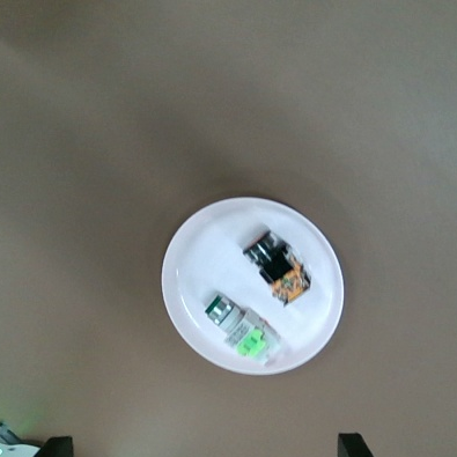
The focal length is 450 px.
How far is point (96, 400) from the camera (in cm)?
56.3
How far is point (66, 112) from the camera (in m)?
0.453
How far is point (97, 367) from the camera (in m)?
0.546
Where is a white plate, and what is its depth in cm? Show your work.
Location: (205, 263)
Edges: (162, 286), (343, 286)
Apparent size = 343 - 162 = 181 px
True size ≈ 18.4 cm
Distance from the camera = focal length × true size / apparent size = 450 × 18.4 / 181 = 45.7 cm
